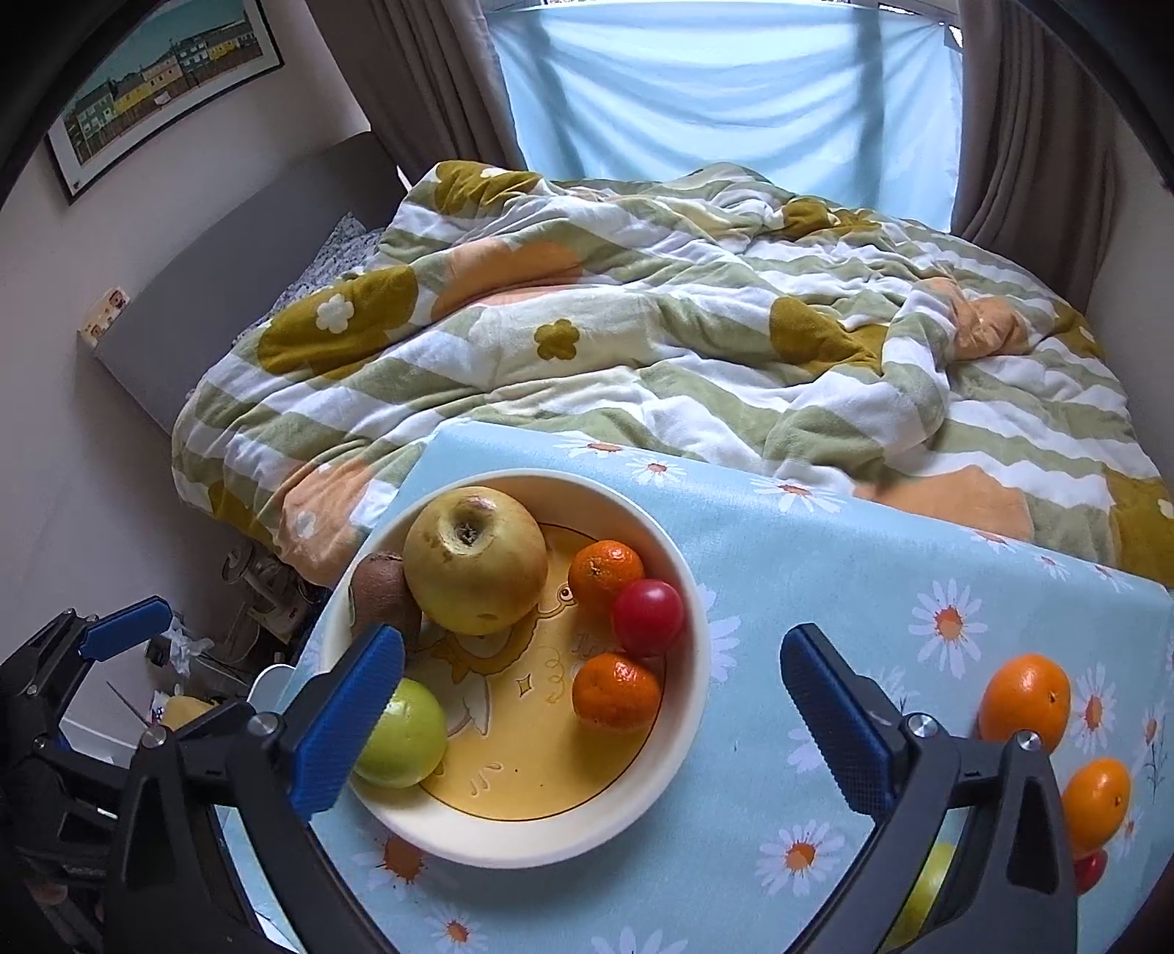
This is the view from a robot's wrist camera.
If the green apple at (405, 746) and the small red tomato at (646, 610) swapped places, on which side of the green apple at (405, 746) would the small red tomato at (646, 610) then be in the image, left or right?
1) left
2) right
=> 1
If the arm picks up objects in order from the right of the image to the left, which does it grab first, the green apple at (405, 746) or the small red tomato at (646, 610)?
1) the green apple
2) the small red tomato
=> 2
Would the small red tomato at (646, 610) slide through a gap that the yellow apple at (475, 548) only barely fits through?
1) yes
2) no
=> 1
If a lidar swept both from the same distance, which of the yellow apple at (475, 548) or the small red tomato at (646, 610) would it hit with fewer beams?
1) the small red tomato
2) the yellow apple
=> 1
